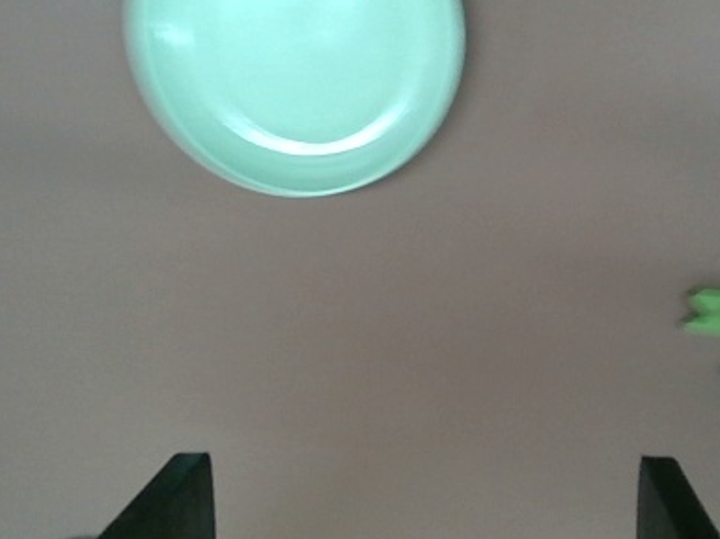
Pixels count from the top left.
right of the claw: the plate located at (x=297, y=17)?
no

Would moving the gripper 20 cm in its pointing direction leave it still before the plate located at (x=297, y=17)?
yes

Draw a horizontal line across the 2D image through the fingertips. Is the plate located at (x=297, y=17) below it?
no

